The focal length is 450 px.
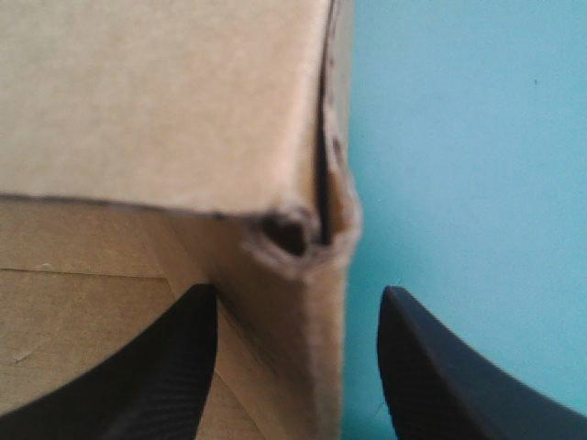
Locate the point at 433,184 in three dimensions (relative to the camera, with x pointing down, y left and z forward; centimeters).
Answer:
(-0.8, -7.5, 24.3)

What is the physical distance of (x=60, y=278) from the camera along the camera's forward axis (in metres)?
0.266

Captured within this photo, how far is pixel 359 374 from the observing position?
24.7 cm

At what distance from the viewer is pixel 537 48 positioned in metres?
0.237

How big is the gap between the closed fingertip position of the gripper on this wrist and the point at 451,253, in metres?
0.146

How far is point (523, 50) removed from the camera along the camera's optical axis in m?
0.238

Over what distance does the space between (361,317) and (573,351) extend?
0.354 ft

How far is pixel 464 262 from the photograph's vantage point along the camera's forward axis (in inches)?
9.49

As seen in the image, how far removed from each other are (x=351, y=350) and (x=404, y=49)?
16.6cm

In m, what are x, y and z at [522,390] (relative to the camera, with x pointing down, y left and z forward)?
(0.031, -0.038, 0.075)

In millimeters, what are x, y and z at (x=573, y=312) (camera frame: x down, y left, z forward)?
(58, -144, 234)

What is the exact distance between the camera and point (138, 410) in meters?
0.066

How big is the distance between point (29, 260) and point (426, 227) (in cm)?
22.7

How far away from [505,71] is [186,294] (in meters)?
0.209

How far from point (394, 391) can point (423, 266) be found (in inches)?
5.73

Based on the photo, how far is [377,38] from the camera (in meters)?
0.248

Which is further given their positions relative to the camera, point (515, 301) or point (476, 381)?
point (515, 301)

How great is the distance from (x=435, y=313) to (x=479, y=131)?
99mm

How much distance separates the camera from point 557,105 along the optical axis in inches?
9.29

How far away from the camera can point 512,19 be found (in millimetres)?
239

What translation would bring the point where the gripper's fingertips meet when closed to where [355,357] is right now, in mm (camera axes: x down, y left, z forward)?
(54, -33, 125)

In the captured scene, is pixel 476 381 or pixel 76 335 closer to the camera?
pixel 476 381

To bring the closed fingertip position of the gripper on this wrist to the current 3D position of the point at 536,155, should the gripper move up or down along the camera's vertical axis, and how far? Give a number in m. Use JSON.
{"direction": "up", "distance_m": 0.055}

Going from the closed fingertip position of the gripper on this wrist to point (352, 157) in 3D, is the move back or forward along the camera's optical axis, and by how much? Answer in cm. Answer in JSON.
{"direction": "forward", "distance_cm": 12.7}
